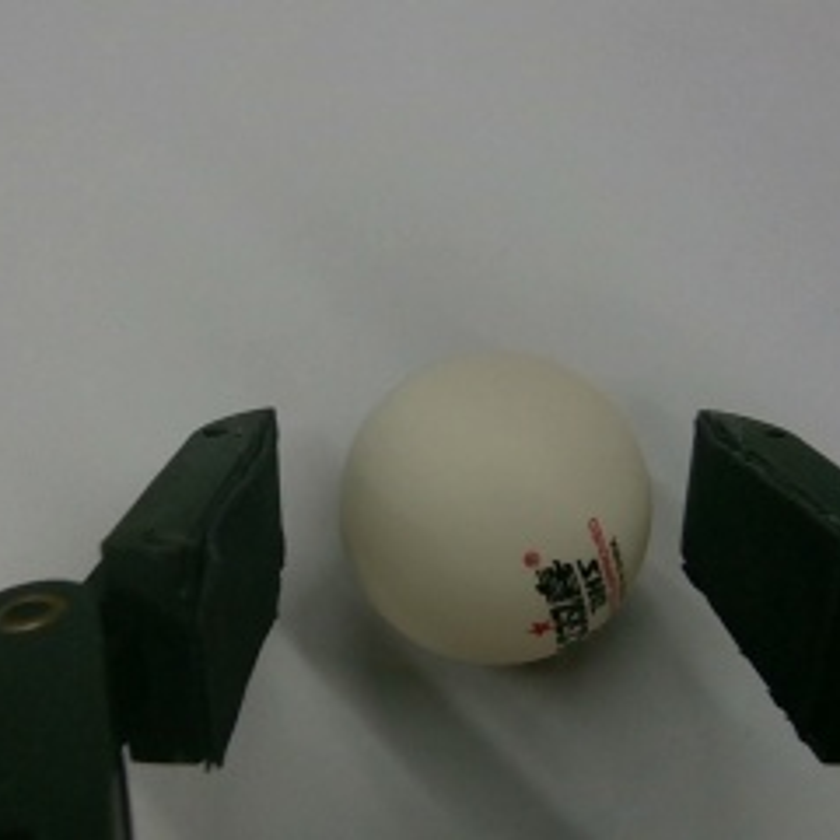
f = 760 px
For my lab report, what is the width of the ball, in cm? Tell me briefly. The ball: about 3.6 centimeters.
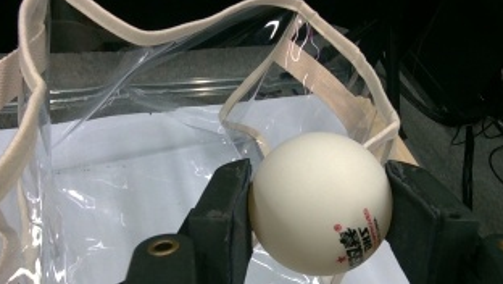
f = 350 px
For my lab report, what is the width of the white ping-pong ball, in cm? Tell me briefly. The white ping-pong ball: about 3.6 centimeters.
